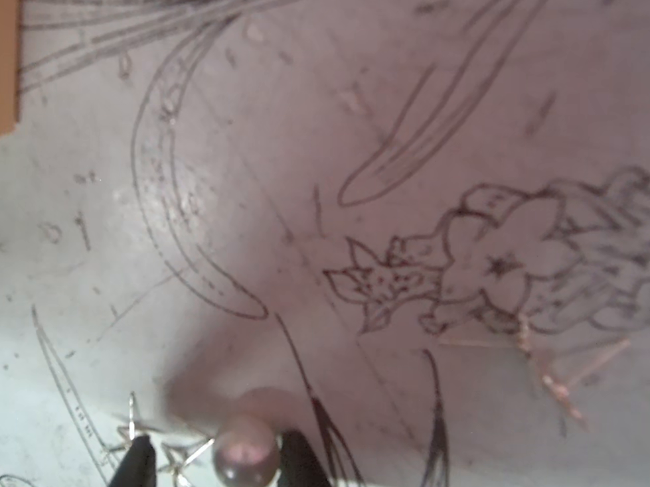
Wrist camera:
Relative to the camera, the spot at (312,330) sits at a depth of 0.08 meters.
The vector from the spot at (609,277) to the spot at (67,28) has a length of 0.09 meters.
The camera is separated from the spot at (332,209) by 0.07 meters.
Relative to the camera, the spot at (67,28) sits at a depth of 0.06 meters.
The distance of the spot at (328,456) from the spot at (438,372) is about 0.03 meters.
